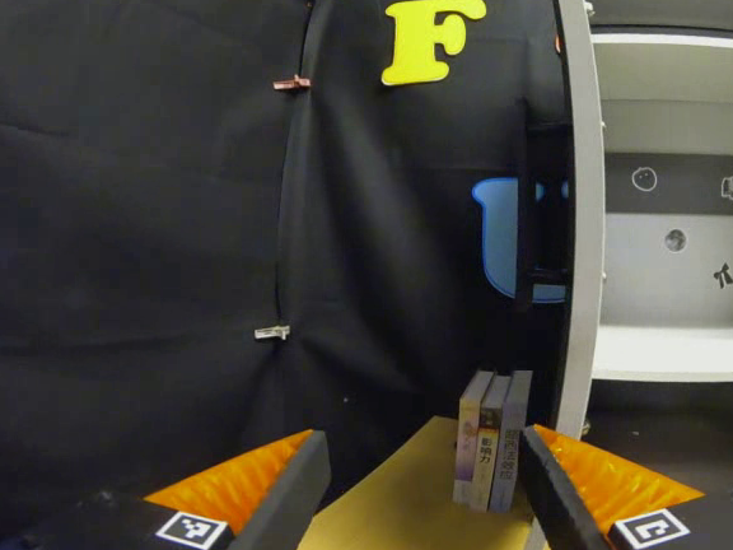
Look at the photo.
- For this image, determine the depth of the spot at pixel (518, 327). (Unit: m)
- It's 0.899 metres away.
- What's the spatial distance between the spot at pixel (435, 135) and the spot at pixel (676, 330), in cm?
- It comes to 71.7 centimetres.
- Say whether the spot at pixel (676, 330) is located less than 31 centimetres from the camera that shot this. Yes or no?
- No.
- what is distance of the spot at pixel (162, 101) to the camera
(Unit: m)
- Roughly 0.668 metres from the viewpoint.
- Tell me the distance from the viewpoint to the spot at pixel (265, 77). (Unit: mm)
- Estimated at 887 millimetres.
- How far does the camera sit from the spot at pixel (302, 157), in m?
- It's roughly 1.009 metres from the lens.
